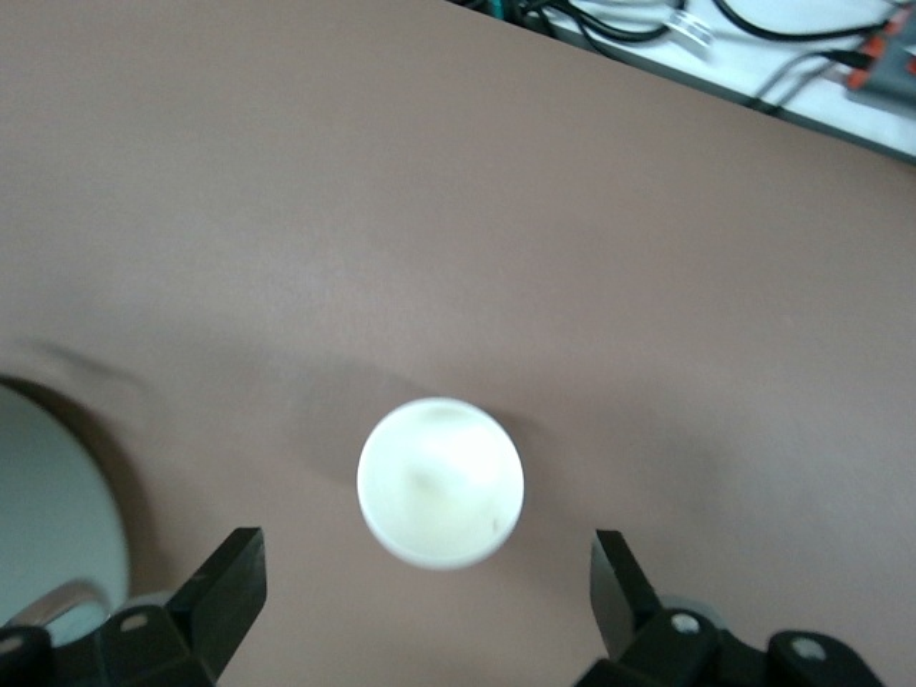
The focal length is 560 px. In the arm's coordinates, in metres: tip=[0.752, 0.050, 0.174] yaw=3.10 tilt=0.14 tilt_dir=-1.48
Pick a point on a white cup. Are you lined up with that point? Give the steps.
White cup: at (440, 480)
Spot straight below the gripper: (446, 485)
Gap right in the image ≈ -0.003 m
Gap up in the image ≈ 0.003 m
Image right, in the arm's axes = (cos(yaw), sin(yaw)) = (cos(3.10), sin(3.10)) = (-0.999, 0.042)
Image up, in the arm's axes = (-sin(yaw), cos(yaw)) = (-0.042, -0.999)
Move = gap right * image right + gap up * image up = -0.003 * (-0.999, 0.042) + 0.003 * (-0.042, -0.999) = (0.003, -0.003) m
New position = tip + move = (0.752, 0.050) + (0.003, -0.003) = (0.755, 0.047) m
Length of the move = sqrt(0.003^2 + (-0.003)^2) = 0.004 m
Lined up (within 0.02 m)? 0.004 < 0.02, so yes
